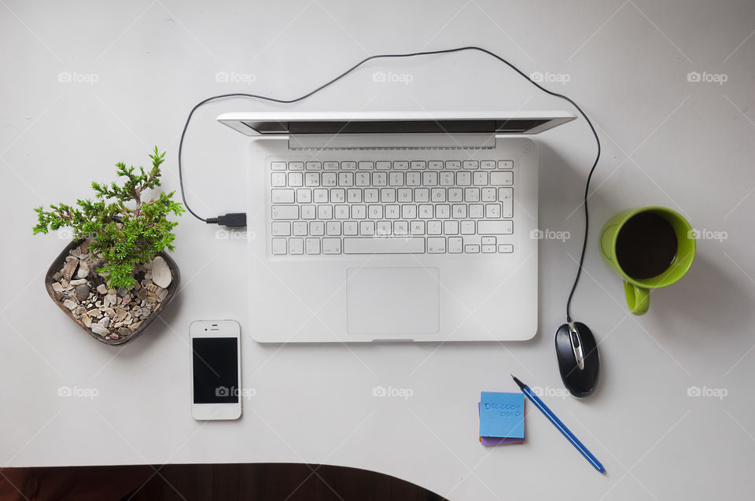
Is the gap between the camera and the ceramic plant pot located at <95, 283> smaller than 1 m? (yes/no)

Yes

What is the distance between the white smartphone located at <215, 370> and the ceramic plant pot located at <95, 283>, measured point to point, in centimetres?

16.5 cm

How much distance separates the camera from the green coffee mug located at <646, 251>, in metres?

0.495 m

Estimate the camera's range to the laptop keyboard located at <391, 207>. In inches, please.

20.3 in

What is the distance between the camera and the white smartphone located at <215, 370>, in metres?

0.527 m

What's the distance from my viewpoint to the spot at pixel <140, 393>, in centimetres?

53.0 cm

